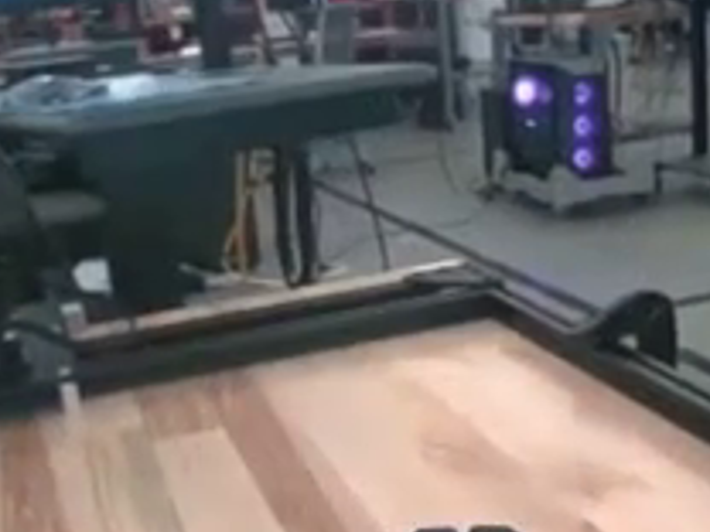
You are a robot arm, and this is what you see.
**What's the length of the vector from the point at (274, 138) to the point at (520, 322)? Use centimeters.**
about 57 centimeters

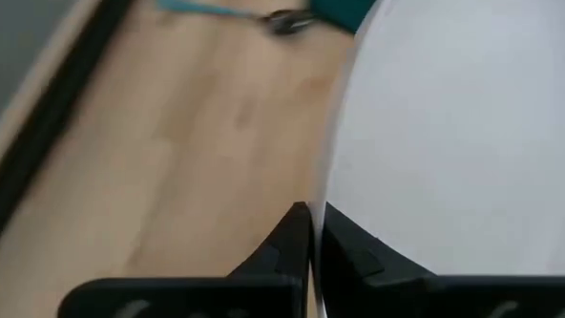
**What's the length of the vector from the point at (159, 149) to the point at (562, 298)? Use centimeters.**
about 29 centimeters

